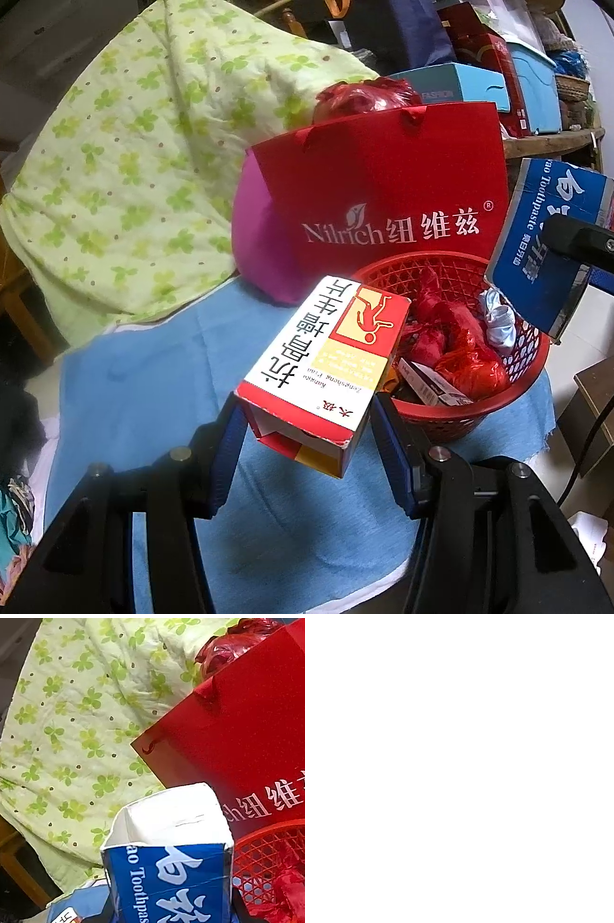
Does the camera see the blue toothpaste box at (171,907) from a shorter distance than pixel (40,812)? -> Yes
pixel (252,797) further than 21 inches from cam -> No
Depth-wise, which is further back, pixel (104,773) or pixel (164,852)? -> Pixel (104,773)
